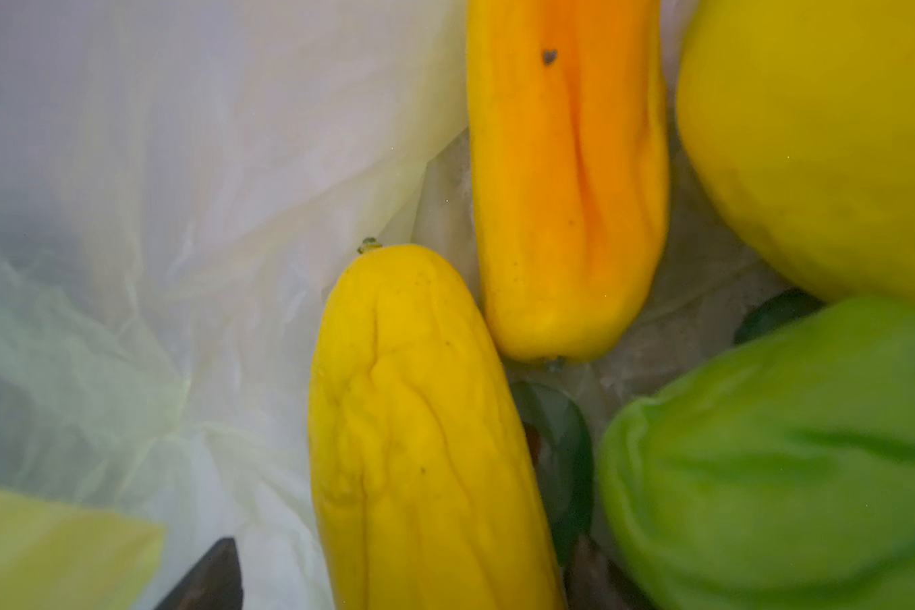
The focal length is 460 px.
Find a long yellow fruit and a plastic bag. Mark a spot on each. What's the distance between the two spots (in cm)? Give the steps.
Long yellow fruit: pixel (433, 525), depth ≈ 8.5 cm
Plastic bag: pixel (92, 125), depth ≈ 20.2 cm
Offset in the image plane ≈ 18.2 cm
Depth offset = 20.2 − 8.5 = 11.7 cm
Straight-line distance = √(offset in the image plane² + depth offset²) = √(18.2² + 11.7²) = 21.6 cm
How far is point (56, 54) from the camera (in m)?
0.215
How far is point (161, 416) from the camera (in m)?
0.160
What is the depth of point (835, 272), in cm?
8.2
